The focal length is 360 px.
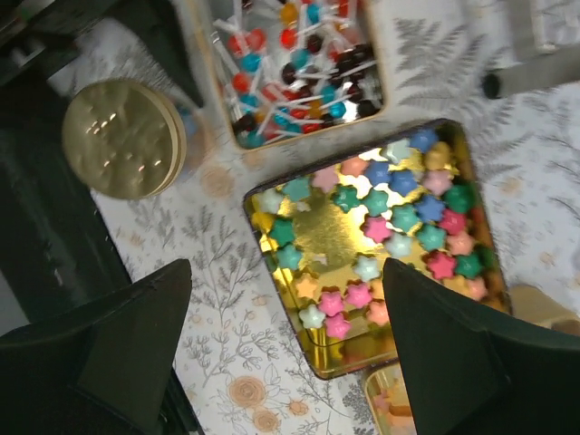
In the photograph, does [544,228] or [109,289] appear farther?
[109,289]

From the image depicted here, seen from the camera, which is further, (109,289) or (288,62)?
(109,289)

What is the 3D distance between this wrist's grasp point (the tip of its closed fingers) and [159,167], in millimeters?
145

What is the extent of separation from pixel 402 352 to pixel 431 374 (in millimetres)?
26

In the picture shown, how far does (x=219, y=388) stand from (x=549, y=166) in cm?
37.7

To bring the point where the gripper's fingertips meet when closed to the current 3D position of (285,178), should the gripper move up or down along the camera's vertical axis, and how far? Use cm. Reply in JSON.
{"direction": "up", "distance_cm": 5.0}

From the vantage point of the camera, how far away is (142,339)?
0.338 ft

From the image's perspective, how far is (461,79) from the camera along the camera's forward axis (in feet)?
0.939

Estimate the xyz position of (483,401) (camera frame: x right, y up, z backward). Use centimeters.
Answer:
(4.0, -3.7, -7.2)

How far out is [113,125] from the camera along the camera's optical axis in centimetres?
24.3

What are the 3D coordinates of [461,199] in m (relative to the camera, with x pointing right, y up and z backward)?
(0.138, 0.017, -0.285)

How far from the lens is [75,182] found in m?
0.326

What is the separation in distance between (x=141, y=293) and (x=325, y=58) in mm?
236

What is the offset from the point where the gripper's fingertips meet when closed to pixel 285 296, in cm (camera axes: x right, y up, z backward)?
(-0.3, -4.8, -16.8)

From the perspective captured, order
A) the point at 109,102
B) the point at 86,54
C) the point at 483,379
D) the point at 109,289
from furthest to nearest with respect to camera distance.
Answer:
the point at 109,289 → the point at 86,54 → the point at 109,102 → the point at 483,379

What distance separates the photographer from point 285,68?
27.9 centimetres

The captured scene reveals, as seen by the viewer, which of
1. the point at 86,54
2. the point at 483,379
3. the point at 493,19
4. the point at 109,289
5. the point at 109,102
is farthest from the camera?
the point at 109,289

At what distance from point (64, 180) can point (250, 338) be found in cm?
23.1

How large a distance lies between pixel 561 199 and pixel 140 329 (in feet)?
1.146

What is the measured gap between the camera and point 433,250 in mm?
312

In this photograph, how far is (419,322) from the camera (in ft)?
0.354

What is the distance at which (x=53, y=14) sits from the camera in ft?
0.607

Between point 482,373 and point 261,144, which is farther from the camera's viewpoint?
point 261,144

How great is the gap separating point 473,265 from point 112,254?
332 millimetres

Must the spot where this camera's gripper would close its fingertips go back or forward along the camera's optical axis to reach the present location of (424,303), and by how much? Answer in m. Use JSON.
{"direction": "back", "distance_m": 0.046}

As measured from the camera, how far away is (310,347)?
0.311 meters

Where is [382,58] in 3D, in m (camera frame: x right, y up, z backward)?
(0.075, 0.131, -0.285)
